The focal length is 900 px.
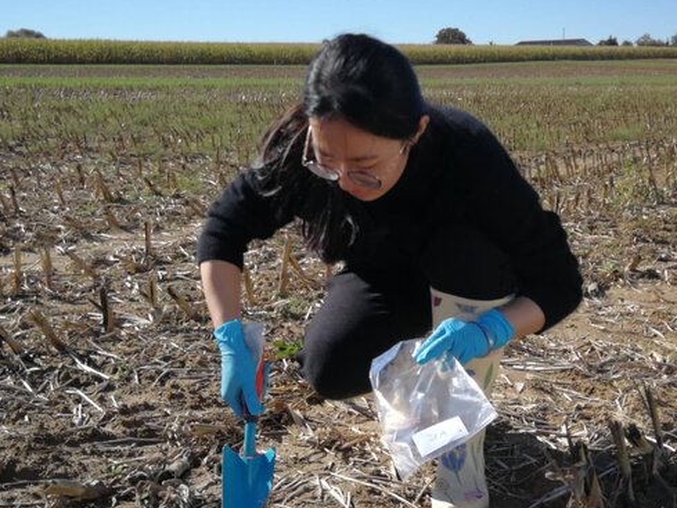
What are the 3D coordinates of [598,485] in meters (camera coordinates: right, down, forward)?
(0.67, 0.59, 2.28)

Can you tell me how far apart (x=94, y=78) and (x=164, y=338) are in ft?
72.4

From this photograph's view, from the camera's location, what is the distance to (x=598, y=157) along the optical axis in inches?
319

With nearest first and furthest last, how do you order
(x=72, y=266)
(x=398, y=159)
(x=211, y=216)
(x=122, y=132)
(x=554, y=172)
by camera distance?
(x=398, y=159) < (x=211, y=216) < (x=72, y=266) < (x=554, y=172) < (x=122, y=132)

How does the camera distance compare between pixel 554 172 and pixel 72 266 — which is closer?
pixel 72 266

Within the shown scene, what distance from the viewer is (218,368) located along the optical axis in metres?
3.39

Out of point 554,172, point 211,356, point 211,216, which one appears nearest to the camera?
point 211,216

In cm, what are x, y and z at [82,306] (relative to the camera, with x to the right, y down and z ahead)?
(-117, 24, 411)

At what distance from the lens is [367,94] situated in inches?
79.4

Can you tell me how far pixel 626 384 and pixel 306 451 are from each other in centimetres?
120

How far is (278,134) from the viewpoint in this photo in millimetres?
2480

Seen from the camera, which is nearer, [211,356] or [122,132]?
[211,356]

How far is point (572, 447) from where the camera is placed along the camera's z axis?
2608 mm

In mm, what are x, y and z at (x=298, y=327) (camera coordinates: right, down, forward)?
(-171, 313, 3820)

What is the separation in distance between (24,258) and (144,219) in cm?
102

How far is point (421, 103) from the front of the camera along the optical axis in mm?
2176

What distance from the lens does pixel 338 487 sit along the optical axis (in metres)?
2.58

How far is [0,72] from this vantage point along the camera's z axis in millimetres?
26079

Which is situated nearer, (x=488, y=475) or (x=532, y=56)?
(x=488, y=475)

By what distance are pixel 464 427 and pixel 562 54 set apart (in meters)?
51.5

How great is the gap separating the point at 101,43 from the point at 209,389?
40.1 metres

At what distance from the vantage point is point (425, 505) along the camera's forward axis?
8.22 feet

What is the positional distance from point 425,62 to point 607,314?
1661 inches
